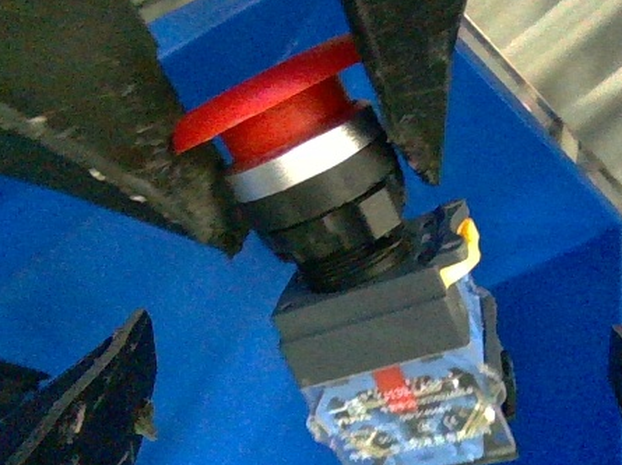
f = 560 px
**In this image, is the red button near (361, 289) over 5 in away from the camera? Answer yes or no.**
no

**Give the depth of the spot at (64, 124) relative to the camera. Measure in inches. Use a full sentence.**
From the viewpoint of this photo, the spot at (64, 124) is 2.9 in away.

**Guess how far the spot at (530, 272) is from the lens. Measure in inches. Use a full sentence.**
As far as I can tell, the spot at (530, 272) is 22.1 in from the camera.

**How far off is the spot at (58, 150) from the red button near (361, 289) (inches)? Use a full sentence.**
The red button near (361, 289) and the spot at (58, 150) are 1.9 in apart.

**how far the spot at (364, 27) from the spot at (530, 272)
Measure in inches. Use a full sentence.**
Measured in 3D, the distance from the spot at (364, 27) to the spot at (530, 272) is 21.5 in.

